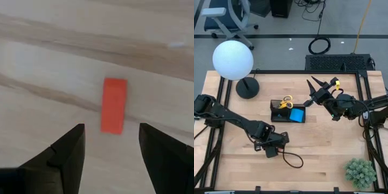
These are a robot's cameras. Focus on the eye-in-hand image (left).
### Compared to 3.7 centimeters, is the small red eraser at <113, 105> wider? (yes/no)
no

### Where along the depth axis is the small red eraser at <113, 105>, counting from the camera? A rough figure will do.
16 centimeters

### What's the physical length of the small red eraser at <113, 105>? A rough figure will do.
5 centimeters

